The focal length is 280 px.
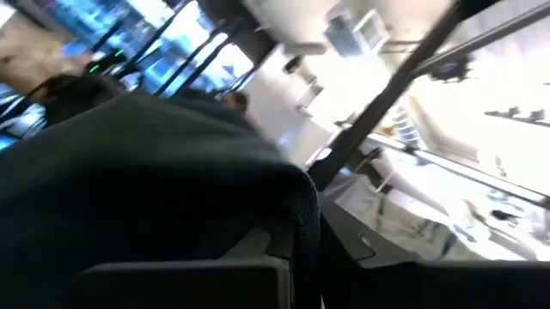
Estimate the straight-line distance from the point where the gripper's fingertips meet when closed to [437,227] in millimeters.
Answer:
2099

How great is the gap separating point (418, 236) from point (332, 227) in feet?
6.700

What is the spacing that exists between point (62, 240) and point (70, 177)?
0.90 inches

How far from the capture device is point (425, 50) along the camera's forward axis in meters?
0.564

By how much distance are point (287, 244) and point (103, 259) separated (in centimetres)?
7.3

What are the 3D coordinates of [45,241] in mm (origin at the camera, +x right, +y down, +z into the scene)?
(-82, 30, 97)

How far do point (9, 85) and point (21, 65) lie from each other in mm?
125

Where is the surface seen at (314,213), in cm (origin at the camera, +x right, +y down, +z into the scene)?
(1.1, 1.7, 8.6)

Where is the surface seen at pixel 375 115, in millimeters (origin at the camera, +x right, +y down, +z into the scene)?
(189, -80, 532)

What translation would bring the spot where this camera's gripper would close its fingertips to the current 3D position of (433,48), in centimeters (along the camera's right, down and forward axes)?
(30.9, -24.1, 45.4)

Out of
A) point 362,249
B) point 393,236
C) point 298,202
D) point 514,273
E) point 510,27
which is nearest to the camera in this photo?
point 514,273

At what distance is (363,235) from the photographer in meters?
0.068

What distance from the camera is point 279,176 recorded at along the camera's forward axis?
0.311 ft

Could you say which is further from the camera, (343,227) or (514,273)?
(343,227)

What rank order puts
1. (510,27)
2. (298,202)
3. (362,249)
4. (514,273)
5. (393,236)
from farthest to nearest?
(393,236), (510,27), (298,202), (362,249), (514,273)

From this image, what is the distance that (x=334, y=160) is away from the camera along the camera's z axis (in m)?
0.517

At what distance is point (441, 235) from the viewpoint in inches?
70.03

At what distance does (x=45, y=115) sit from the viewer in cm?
45.2

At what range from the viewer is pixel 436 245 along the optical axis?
171.9 cm

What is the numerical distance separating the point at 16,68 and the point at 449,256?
259.8cm

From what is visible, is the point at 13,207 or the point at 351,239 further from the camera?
the point at 13,207

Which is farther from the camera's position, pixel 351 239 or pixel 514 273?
pixel 351 239

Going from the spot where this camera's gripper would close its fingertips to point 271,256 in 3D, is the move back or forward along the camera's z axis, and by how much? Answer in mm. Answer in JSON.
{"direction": "back", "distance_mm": 50}

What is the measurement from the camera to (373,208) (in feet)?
7.099

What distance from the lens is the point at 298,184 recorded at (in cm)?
9.4

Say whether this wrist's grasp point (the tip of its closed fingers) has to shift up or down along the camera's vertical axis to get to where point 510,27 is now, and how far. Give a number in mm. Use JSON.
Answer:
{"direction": "up", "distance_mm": 246}
